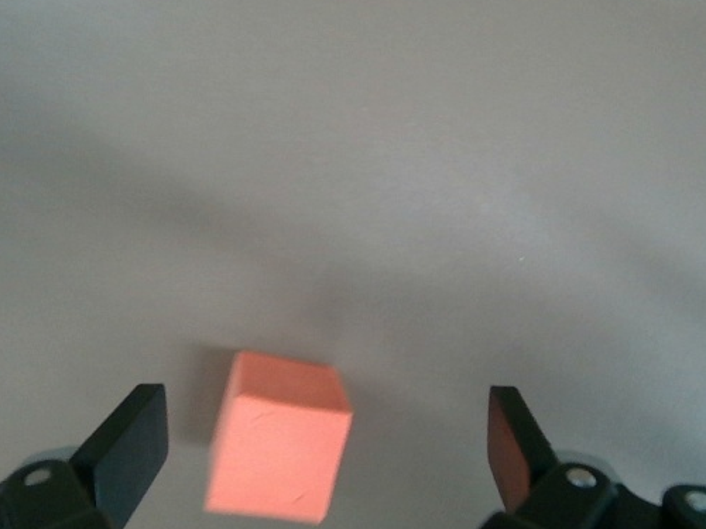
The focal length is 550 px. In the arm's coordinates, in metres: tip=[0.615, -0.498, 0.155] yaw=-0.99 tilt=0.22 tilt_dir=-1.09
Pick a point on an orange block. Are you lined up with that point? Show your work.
Orange block: at (283, 426)
Where the gripper would land: (285, 289)
Error right in the image ≈ -0.008 m
Error up in the image ≈ -0.053 m
Image right, in the arm's axes = (cos(yaw), sin(yaw)) = (cos(-0.99), sin(-0.99)) = (0.549, -0.836)
Image up, in the arm's axes = (-sin(yaw), cos(yaw)) = (0.836, 0.549)
Move = error right * image right + error up * image up = -0.008 * (0.549, -0.836) + (-0.053) * (0.836, 0.549) = (-0.049, -0.022) m
Goal = tip + move = (0.615, -0.498) + (-0.049, -0.022) = (0.566, -0.520) m
Distance to move = sqrt((-0.049)^2 + (-0.022)^2) = 0.054 m
Lined up (within 0.02 m)? 0.054 >= 0.02, so no
